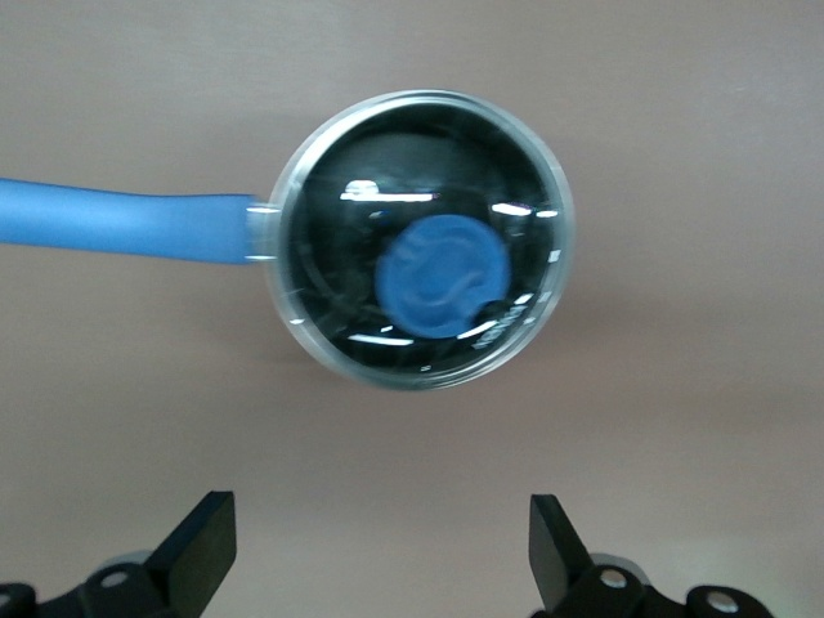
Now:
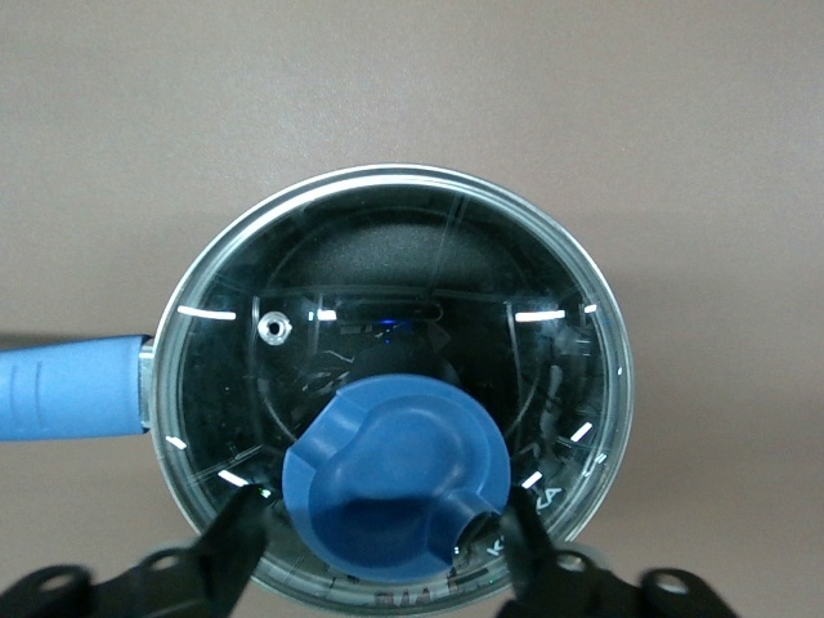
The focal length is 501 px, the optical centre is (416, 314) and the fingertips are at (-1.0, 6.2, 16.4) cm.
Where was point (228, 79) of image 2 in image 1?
[295, 7]
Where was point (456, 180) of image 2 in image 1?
[468, 102]
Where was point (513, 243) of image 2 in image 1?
[496, 156]
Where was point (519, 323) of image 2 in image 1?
[498, 213]
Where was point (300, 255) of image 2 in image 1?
[361, 152]
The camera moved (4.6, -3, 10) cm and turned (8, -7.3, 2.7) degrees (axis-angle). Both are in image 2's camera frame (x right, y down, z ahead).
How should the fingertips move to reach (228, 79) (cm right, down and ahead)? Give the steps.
Same point in image 1: (295, 7)
Lens distortion: small
Corrected for the turn = (295, 7) rotated by (-8, 7.3, -2.7) degrees = (356, 106)
Shift in x = 356 - 228 = 128 px
Pixels from centre = 356 - 416 = -60 px
Depth = (focal length · move right - pixels from centre · move ahead) / shift = (501 · 4.6 - (-60) · 10) / 128 = (2304.6 - (-600)) / 128 = 2904.6 / 128 = 22.7 cm
Right of the camera ≈ -8.6 cm
Down from the camera ≈ -10.8 cm
From the fingertips = (right, down, depth) - fingertips = (-8.6, -10.8, 22.7) - (-1.0, 6.2, 16.4) = (-7.6, -17.0, 6.3) cm
Between the fingers? no
